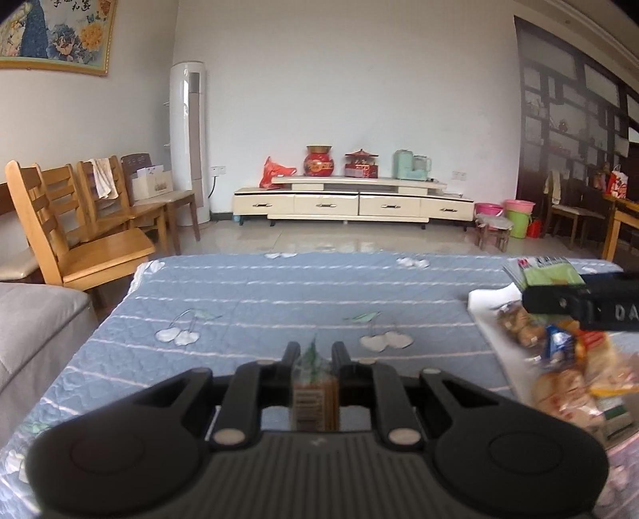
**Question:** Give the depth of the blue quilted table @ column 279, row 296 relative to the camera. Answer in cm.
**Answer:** approximately 47 centimetres

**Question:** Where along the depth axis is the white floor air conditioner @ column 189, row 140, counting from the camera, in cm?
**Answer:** approximately 225 centimetres

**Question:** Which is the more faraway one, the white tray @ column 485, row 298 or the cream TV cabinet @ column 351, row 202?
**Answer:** the cream TV cabinet

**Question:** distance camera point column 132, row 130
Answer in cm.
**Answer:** approximately 181 centimetres

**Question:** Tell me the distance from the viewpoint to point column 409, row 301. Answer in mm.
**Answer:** approximately 452 millimetres

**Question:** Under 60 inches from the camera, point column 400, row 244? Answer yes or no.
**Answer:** no

